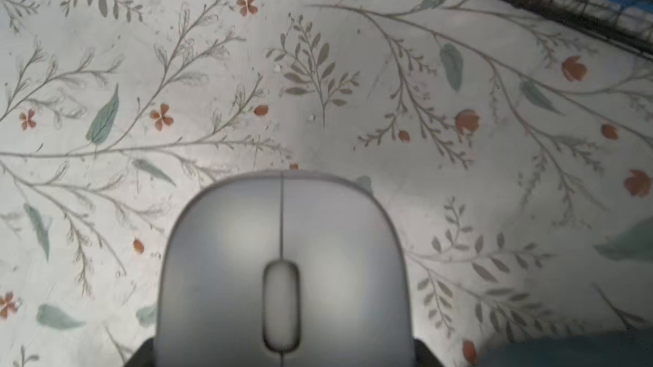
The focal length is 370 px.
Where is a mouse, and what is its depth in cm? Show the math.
Location: (284, 331)
Opposite edges: (156, 326), (411, 326)
Span in pixels = 411 - 156 = 255 px
Actual span ~ 5.1 cm
Distance from the camera = focal length * actual span / span in pixels = 370 * 5.1 / 255 = 7.4 cm
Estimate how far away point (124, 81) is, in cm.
20.9
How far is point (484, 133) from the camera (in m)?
0.18
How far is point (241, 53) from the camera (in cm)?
19.9
